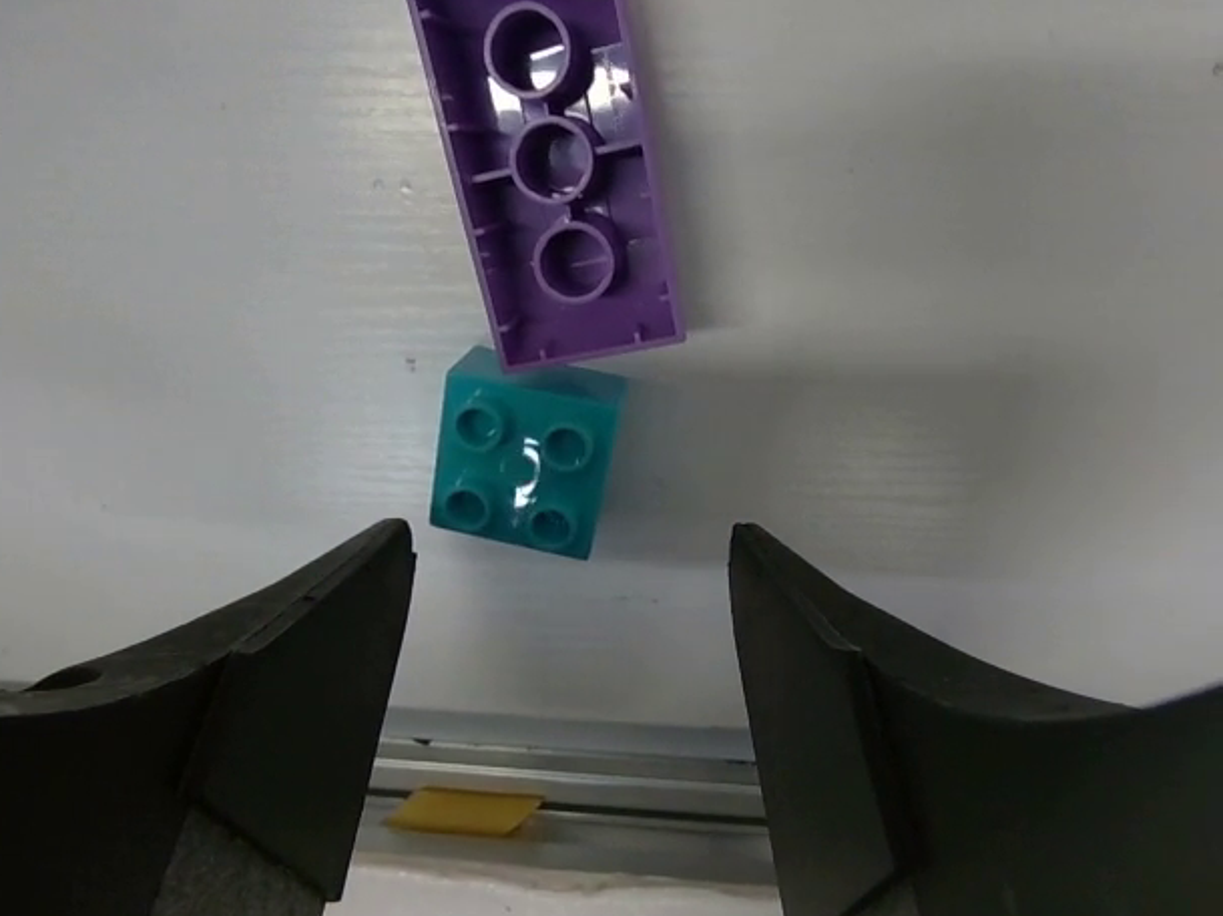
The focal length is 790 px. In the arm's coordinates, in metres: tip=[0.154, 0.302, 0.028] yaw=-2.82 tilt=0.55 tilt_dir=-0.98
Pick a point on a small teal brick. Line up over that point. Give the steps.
Small teal brick: pixel (525, 454)
Going straight down, the gripper lands at: (567, 543)
Gap right in the picture ≈ -0.006 m
Gap up in the picture ≈ 0.019 m
Picture right, in the arm's axes = (cos(yaw), sin(yaw)) = (cos(-2.82), sin(-2.82)) = (-0.949, -0.316)
Picture up, in the arm's axes = (-sin(yaw), cos(yaw)) = (0.316, -0.949)
Move = gap right × picture right + gap up × picture up = -0.006 × (-0.949, -0.316) + 0.019 × (0.316, -0.949) = (0.012, -0.016) m
Goal = tip + move = (0.154, 0.302) + (0.012, -0.016) = (0.166, 0.286) m
Length of the move = √(0.012² + (-0.016)²) = 0.02000 m
Lined up before moving (within 0.02 m)? 0.02000 ≥ 0.02, so no
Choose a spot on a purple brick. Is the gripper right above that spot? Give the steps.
Purple brick: pixel (551, 167)
Going straight down, the gripper lands at: (567, 543)
Gap right in the picture ≈ -0.002 m
Gap up in the picture ≈ 0.068 m
Picture right, in the arm's axes = (cos(yaw), sin(yaw)) = (cos(-2.82), sin(-2.82)) = (-0.949, -0.316)
Picture up, in the arm's axes = (-sin(yaw), cos(yaw)) = (0.316, -0.949)
Move = gap right × picture right + gap up × picture up = -0.002 × (-0.949, -0.316) + 0.068 × (0.316, -0.949) = (0.023, -0.064) m
Goal = tip + move = (0.154, 0.302) + (0.023, -0.064) = (0.177, 0.238) m
Length of the move = √(0.023² + (-0.064)²) = 0.068 m
Lined up (within 0.02 m)? 0.068 ≥ 0.02, so no
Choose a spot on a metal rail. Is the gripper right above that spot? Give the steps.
Metal rail: pixel (601, 780)
Going straight down, the gripper lands at: (567, 543)
Gap right in the picture ≈ 0.004 m
Gap up in the picture ≈ -0.074 m
Picture right, in the arm's axes = (cos(yaw), sin(yaw)) = (cos(-2.82), sin(-2.82)) = (-0.949, -0.316)
Picture up, in the arm's axes = (-sin(yaw), cos(yaw)) = (0.316, -0.949)
Move = gap right × picture right + gap up × picture up = 0.004 × (-0.949, -0.316) + (-0.074) × (0.316, -0.949) = (-0.027, 0.069) m
Goal = tip + move = (0.154, 0.302) + (-0.027, 0.069) = (0.127, 0.371) m
Length of the move = √((-0.027)² + 0.069²) = 0.074 m
Lined up (within 0.02 m)? 0.074 ≥ 0.02, so no
